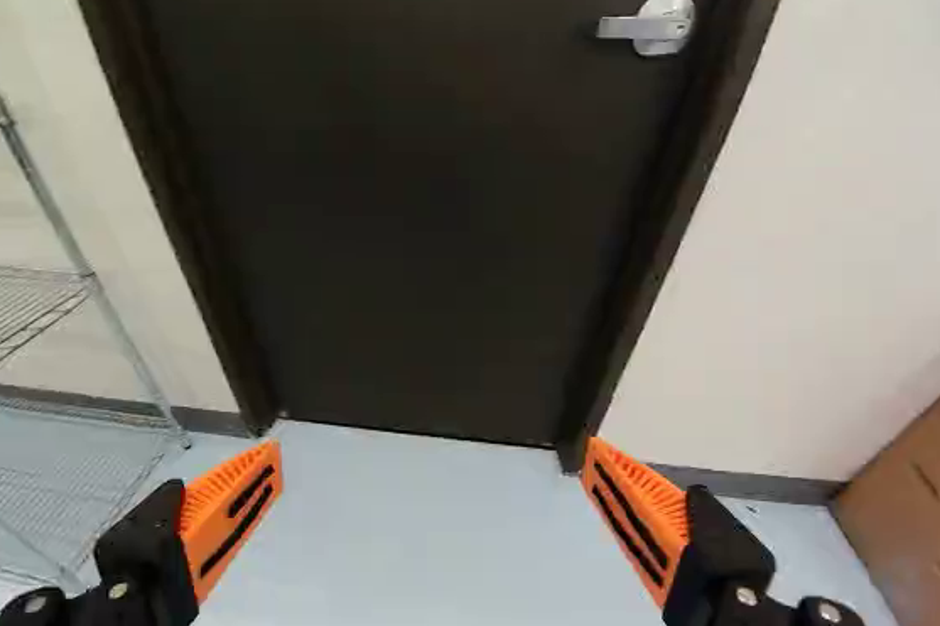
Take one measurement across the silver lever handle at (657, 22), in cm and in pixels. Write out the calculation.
Physical size ≈ 12.6 cm
Edge pixels: (598, 22), (694, 22)
Size in the image = 694 - 598 = 96 px
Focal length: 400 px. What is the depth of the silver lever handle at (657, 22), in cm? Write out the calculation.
Distance from the camera = focal length * physical size / size in the image = 400 * 12.6 / 96 = 52.5 cm
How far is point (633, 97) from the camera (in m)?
0.623
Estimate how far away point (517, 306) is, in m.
0.886
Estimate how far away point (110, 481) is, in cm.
106.0
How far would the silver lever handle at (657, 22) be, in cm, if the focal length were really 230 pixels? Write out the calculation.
Distance from the camera = focal length * physical size / size in the image = 230 * 12.6 / 96 = 30.2 cm
